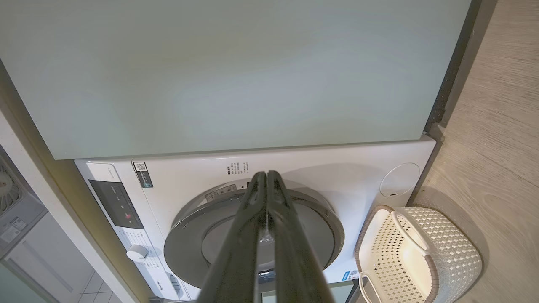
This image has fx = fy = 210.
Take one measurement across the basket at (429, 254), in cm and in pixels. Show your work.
Actual size ~ 31.0 cm
Endpoints: (355, 254), (478, 254)
Size in pixels = 478 - 355 = 123 px
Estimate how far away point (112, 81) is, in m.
0.327
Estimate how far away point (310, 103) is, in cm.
38.5
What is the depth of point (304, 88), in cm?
37.0
